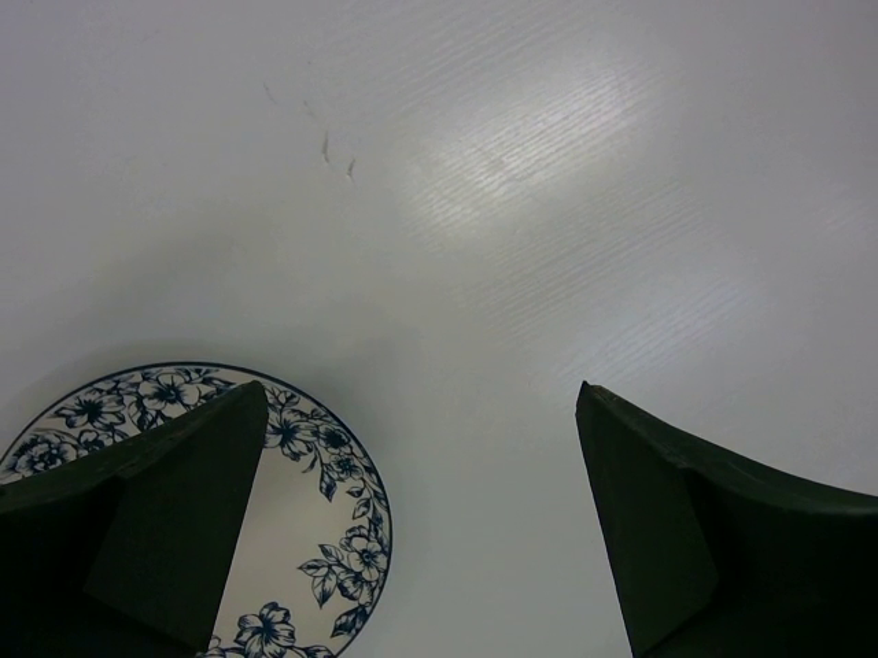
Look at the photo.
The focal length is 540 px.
Aligning the TCP with the floral plate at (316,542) requires a shift to the left.
Along the gripper's pointing direction, the floral plate lies ahead of the fingertips by 2.9 centimeters.
